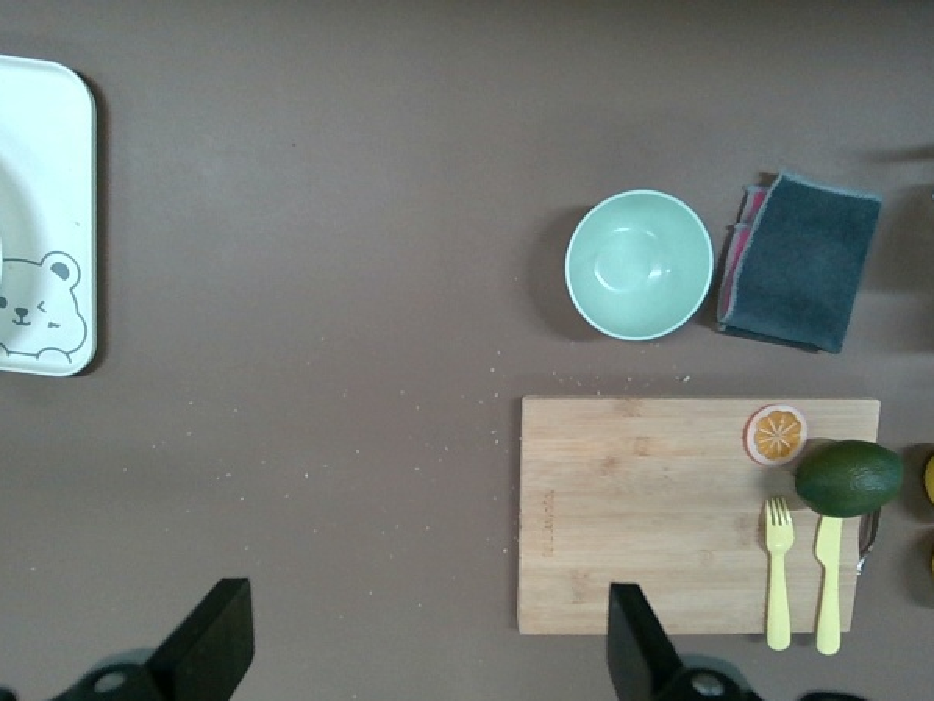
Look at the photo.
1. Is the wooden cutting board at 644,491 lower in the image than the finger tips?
No.
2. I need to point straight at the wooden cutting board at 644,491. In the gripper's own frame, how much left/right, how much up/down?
It's 6.7 inches to the right and 3.6 inches down.
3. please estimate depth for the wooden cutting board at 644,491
Somewhere near 22.0 inches.
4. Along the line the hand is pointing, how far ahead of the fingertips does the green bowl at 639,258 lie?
Approximately 14.5 inches.
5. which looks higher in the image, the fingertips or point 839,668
The fingertips are higher in the image.
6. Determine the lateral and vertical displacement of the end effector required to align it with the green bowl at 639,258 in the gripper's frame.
To center the green bowl at 639,258 on the tool axis, the gripper moves 6.1 inches to the right and 4.7 inches up.
